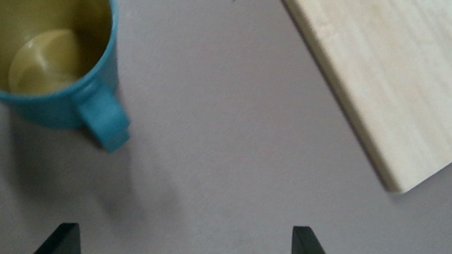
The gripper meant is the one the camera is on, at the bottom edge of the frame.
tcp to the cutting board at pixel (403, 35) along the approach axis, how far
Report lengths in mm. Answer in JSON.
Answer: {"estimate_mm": 158}
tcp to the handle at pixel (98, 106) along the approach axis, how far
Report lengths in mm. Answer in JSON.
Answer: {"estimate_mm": 17}
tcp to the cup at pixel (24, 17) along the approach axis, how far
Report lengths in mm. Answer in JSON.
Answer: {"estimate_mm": 74}
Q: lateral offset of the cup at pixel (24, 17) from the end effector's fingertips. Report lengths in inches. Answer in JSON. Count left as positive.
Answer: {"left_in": 4.3}
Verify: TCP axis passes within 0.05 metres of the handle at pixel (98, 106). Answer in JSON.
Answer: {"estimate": false}
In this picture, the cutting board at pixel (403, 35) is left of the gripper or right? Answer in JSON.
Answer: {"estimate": "right"}
